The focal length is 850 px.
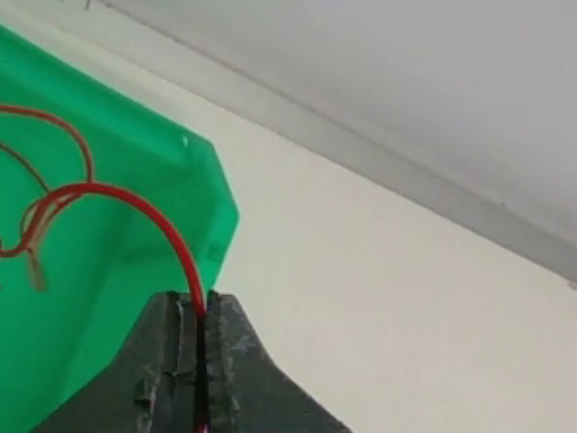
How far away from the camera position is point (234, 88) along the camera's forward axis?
414mm

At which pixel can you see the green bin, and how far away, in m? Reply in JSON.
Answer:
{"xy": [18, 375], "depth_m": 0.327}

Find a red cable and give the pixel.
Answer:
[18,199]

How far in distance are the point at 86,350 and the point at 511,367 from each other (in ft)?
0.818

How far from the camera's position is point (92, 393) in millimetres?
93

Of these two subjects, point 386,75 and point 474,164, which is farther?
point 474,164

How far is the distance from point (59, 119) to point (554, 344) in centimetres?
31.9

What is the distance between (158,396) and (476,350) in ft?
1.290

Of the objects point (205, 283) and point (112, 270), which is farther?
point (112, 270)

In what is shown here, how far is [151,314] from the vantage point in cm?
12.5

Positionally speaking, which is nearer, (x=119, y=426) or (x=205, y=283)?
(x=119, y=426)

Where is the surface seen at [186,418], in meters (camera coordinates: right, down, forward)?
(-0.011, 0.022, 0.092)

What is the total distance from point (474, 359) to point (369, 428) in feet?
0.256

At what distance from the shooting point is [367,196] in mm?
439

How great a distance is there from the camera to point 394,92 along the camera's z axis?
15.87 inches

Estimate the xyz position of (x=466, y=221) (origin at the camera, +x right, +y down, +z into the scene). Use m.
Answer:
(0.098, 0.003, 0.485)

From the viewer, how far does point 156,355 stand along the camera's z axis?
4.18 inches

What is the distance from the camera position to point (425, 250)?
0.454 metres

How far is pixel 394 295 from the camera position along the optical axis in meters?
0.440
